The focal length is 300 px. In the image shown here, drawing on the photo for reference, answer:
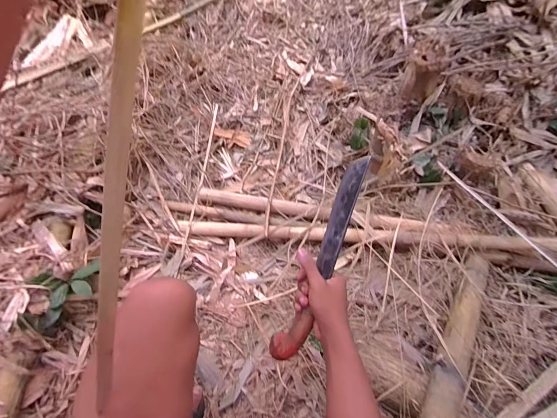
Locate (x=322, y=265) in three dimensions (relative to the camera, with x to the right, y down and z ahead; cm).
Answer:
(6.9, 8.9, 47.9)

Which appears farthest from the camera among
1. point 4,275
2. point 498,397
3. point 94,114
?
point 94,114

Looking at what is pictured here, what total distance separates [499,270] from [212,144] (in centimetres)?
109.7

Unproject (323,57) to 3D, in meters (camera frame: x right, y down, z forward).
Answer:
(0.253, -0.849, 1.708)

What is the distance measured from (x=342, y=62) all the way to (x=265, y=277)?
1.281 meters

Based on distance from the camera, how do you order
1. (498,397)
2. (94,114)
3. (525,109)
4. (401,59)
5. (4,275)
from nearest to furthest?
1. (498,397)
2. (4,275)
3. (94,114)
4. (525,109)
5. (401,59)

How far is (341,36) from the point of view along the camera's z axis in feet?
5.738

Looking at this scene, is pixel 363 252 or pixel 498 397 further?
pixel 363 252

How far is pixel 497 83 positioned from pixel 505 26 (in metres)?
0.203

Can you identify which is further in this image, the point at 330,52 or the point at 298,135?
the point at 330,52

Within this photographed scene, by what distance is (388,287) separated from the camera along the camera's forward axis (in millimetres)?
827

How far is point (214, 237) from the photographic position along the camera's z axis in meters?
1.023

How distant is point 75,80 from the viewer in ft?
3.871

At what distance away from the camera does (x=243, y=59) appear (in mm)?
1724

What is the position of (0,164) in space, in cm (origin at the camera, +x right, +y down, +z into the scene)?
(-78.3, -12.5, 85.6)

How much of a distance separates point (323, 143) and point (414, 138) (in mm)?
357

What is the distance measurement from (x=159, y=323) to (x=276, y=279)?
0.473 m

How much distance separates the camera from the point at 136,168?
115.2 cm

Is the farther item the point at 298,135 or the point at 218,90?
the point at 218,90

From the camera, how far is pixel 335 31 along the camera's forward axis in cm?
180.7

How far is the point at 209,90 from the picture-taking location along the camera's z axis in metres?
1.507

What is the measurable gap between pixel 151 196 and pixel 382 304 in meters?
0.839

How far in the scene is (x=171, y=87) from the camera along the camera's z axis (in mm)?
1465
